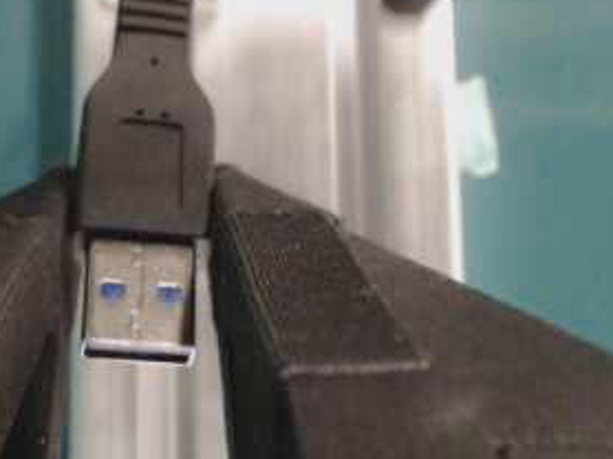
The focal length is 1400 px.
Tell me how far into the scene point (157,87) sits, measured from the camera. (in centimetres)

15.3 cm

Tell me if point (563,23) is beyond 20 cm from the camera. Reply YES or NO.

YES

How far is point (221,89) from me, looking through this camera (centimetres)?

22.8 cm

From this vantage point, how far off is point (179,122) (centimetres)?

15.2 cm

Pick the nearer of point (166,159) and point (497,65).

Point (166,159)

